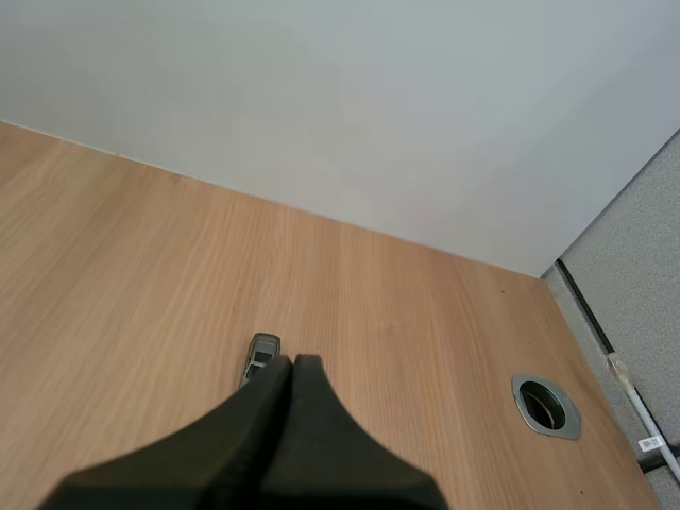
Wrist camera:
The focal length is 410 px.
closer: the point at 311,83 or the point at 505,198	the point at 311,83
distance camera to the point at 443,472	34.9cm
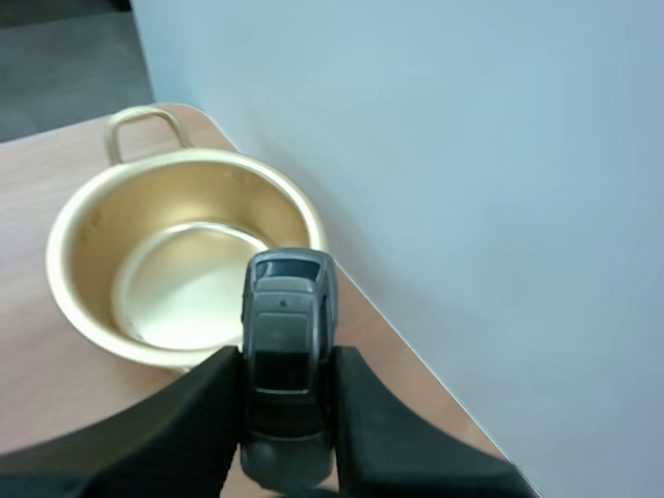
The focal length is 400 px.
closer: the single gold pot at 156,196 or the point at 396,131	the point at 396,131
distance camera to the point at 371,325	32.0cm
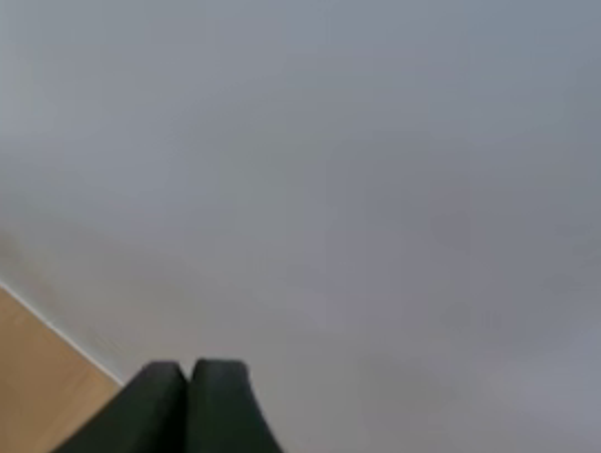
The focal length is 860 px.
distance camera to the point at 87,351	34.3cm
